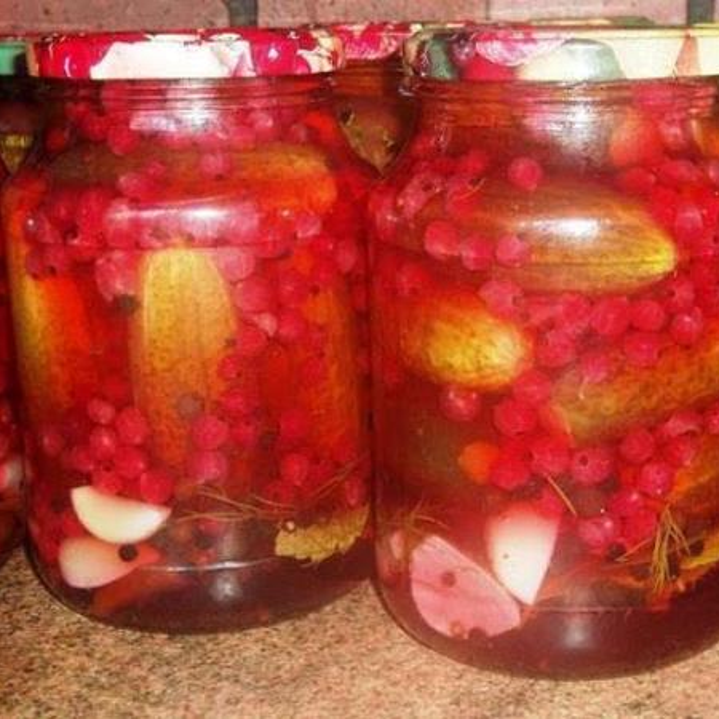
Question: Along the viewing direction, how far away is the jar neck at x=561, y=101? Round it.
Answer: approx. 53 centimetres

Question: I'd like the distance from the camera to the patterned metal lid at x=571, y=53. Round it.
Answer: approx. 51 centimetres

Question: please estimate depth for the canning jar at x=568, y=352
Round it.
Answer: approx. 53 centimetres

Question: Looking at this photo, what's the depth of the spot at x=716, y=336? Round it.
Answer: approx. 54 centimetres

Question: What is the direct line distance between the canning jar at x=568, y=352 and the patterned metal lid at x=571, y=53? Round it.
Answer: approx. 8 centimetres

Question: Not the pixel distance, the real one: how far is the jar neck at x=561, y=101 from the spot at x=358, y=547? Round it.
Answer: approx. 16 centimetres

